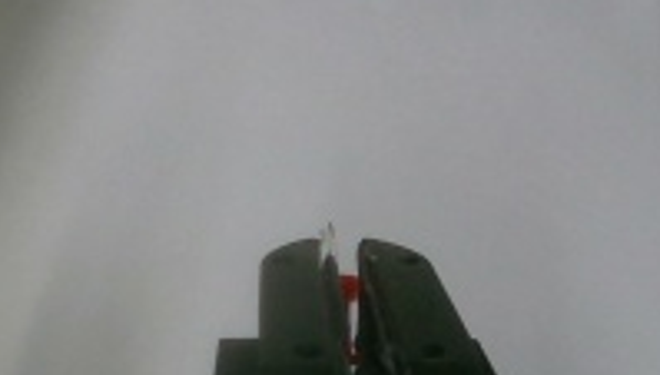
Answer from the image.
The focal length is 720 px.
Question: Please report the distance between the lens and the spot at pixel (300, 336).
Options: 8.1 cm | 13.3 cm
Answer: 8.1 cm

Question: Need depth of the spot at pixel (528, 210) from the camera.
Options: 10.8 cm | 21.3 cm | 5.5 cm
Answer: 21.3 cm

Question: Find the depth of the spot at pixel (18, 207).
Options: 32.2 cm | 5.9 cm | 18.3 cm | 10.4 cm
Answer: 18.3 cm

